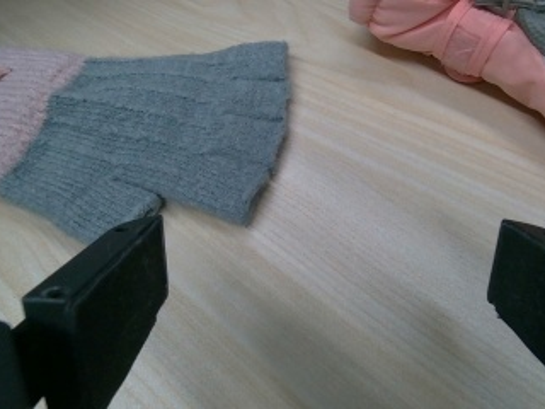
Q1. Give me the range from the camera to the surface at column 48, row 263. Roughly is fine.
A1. Approx. 6 in.

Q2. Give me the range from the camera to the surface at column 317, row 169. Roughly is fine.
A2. Approx. 6 in.

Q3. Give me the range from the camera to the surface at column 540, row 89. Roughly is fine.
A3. Approx. 5 in.

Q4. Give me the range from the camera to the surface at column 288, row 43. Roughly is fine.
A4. Approx. 7 in.

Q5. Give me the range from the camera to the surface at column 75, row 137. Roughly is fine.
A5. Approx. 7 in.

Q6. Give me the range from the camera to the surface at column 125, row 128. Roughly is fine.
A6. Approx. 7 in.

